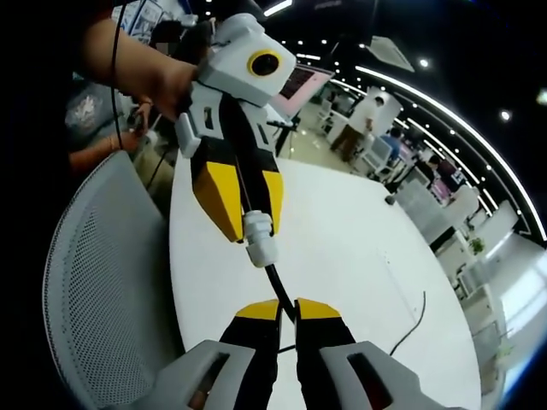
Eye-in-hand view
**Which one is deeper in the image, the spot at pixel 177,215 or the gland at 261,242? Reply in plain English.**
Looking at the gland at 261,242 and the spot at pixel 177,215, the one further back is the spot at pixel 177,215.

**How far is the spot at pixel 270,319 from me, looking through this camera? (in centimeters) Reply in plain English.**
The depth of the spot at pixel 270,319 is 7.6 cm.

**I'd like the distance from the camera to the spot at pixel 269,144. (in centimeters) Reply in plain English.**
The z-distance from the camera to the spot at pixel 269,144 is 15.4 cm.

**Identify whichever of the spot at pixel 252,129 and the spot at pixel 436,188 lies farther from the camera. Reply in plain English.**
In this photo, of the spot at pixel 252,129 and the spot at pixel 436,188, the more distant one is the spot at pixel 436,188.

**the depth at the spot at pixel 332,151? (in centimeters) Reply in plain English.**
The distance from the camera to the spot at pixel 332,151 is 373.8 cm.

